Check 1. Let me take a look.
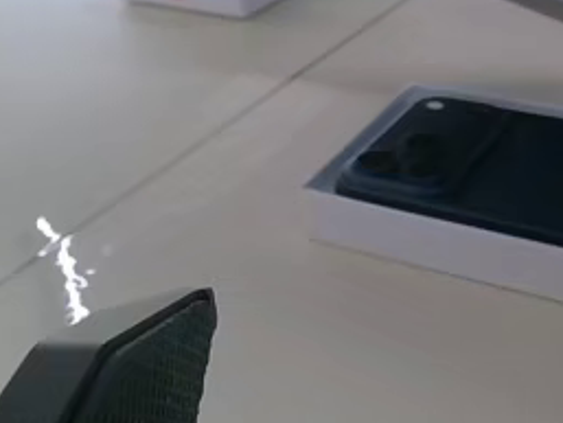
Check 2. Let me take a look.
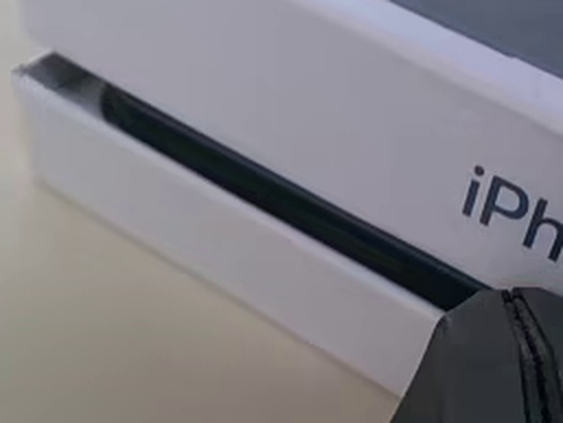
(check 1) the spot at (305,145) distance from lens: 368mm
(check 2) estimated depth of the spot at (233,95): 111mm
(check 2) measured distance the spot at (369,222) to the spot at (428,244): 9mm
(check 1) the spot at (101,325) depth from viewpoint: 88mm
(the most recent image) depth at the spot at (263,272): 123mm
